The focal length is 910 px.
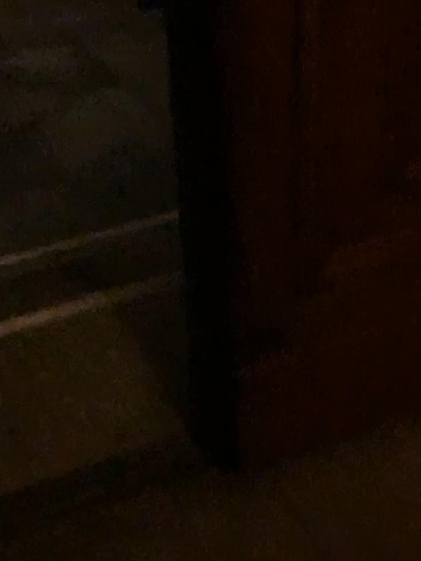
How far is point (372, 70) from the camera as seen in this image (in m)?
1.57

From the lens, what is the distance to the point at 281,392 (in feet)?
6.25

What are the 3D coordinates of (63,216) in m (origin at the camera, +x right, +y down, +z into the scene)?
(-0.66, -0.29, 4.07)

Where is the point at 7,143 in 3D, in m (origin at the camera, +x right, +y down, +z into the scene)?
(-1.07, -0.72, 4.73)

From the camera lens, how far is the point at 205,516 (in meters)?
1.84

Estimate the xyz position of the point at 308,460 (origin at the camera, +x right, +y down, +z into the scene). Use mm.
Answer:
(201, 369, 1947)

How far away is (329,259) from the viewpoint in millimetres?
1761

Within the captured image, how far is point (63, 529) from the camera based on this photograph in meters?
1.82

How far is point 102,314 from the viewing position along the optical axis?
2.30 metres

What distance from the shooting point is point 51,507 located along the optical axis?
72.8 inches

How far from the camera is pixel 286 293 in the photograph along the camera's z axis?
176 cm

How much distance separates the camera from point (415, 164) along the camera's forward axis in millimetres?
1734
